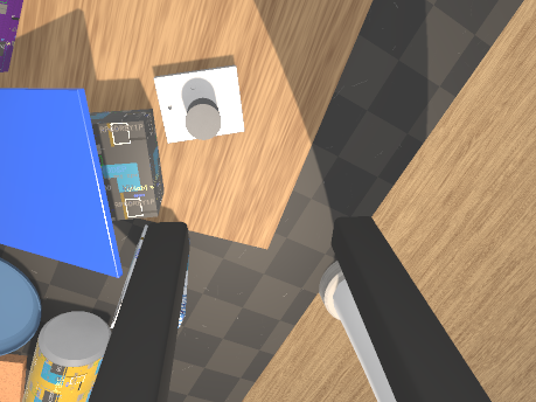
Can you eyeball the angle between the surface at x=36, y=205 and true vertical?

60°

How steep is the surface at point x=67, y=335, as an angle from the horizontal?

90°

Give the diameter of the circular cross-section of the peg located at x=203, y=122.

3.0 centimetres

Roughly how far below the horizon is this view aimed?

63°

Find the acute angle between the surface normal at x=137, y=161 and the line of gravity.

0°

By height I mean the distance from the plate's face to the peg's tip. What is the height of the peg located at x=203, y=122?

3.6 centimetres

